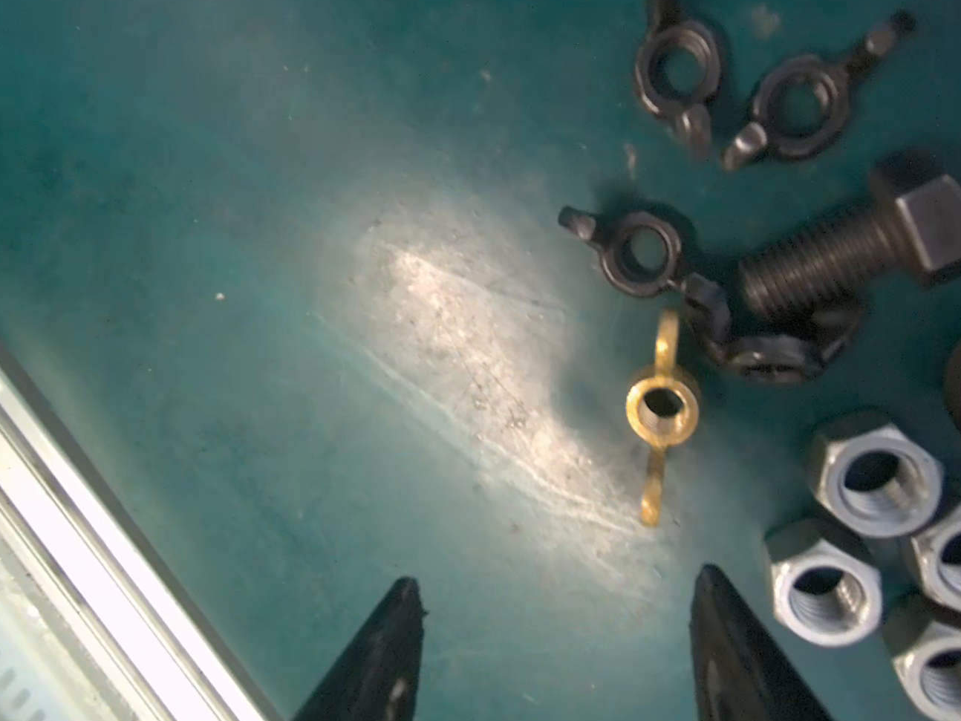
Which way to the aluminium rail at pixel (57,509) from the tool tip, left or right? Horizontally, the aluminium rail at pixel (57,509) is offset from the gripper to the left.
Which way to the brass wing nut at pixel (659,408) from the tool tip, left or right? Horizontally, the brass wing nut at pixel (659,408) is offset from the gripper to the right.
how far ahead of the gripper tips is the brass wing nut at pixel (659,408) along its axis The forward offset of the brass wing nut at pixel (659,408) from the gripper's fingertips along the approach axis is 47 millimeters.
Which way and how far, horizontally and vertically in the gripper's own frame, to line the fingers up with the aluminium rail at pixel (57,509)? The sideways and vertical offset from the gripper's axis to the aluminium rail at pixel (57,509) is 193 millimeters left and 56 millimeters down.
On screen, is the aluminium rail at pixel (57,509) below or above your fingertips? In the photo, the aluminium rail at pixel (57,509) is above the fingertips.
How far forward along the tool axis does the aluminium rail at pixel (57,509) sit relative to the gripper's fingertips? The approach-axis offset between the TCP and the aluminium rail at pixel (57,509) is 84 millimeters.
